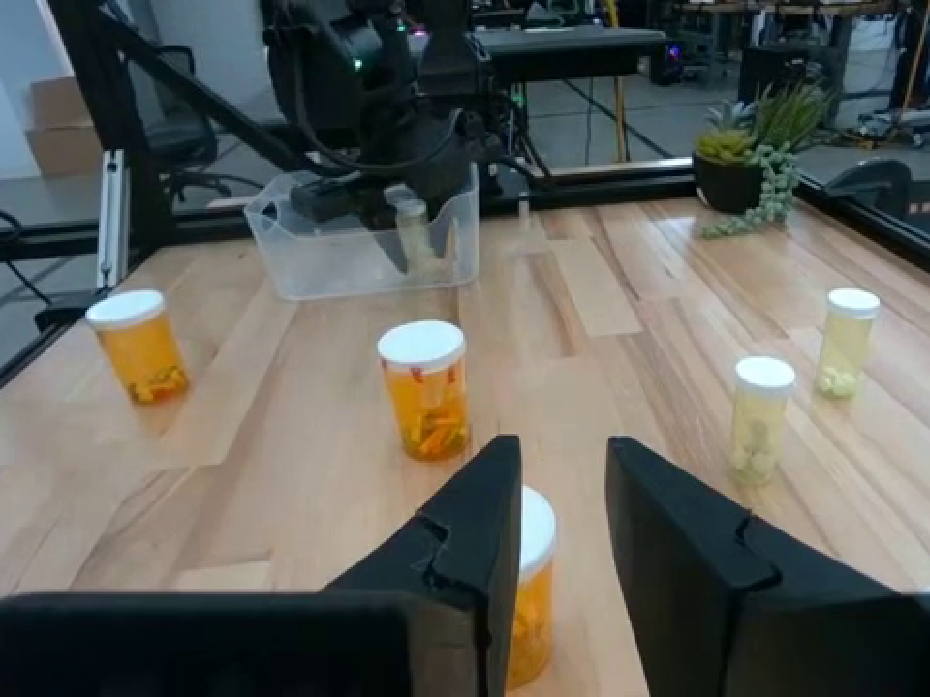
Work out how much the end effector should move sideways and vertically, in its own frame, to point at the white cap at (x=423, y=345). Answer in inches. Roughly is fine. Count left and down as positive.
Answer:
(2, 2)
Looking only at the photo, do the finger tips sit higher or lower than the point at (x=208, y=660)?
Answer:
higher
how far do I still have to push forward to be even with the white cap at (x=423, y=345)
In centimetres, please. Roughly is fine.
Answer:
21
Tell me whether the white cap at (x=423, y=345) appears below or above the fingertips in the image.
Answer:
above
